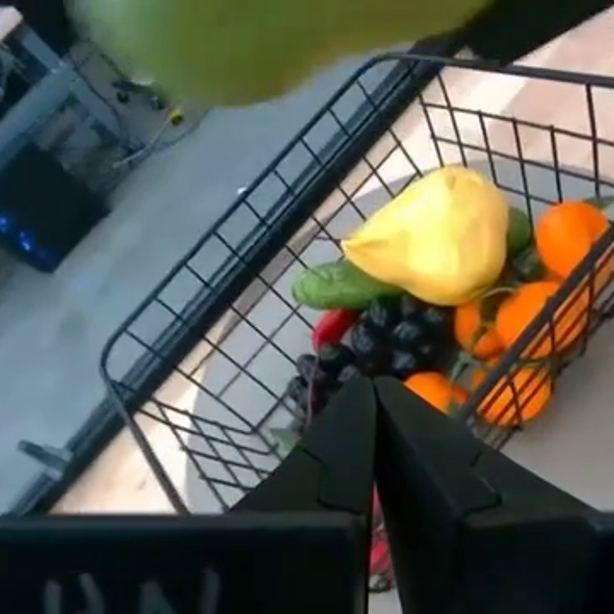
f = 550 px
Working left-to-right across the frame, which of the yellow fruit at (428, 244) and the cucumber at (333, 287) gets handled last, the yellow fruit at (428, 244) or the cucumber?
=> The yellow fruit
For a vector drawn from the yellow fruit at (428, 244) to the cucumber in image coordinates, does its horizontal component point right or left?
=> Left
